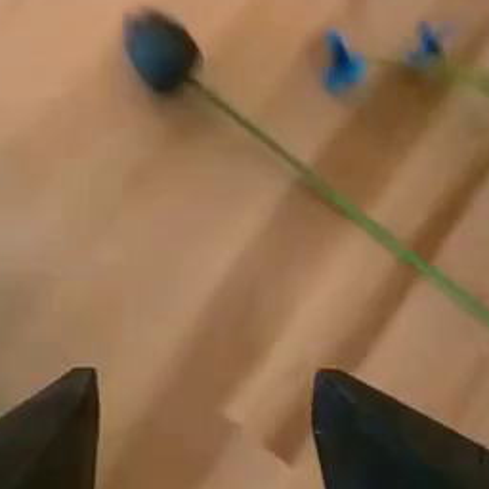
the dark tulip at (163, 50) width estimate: 3.3 cm
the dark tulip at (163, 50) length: 4.7 cm
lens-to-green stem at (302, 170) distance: 34.6 cm
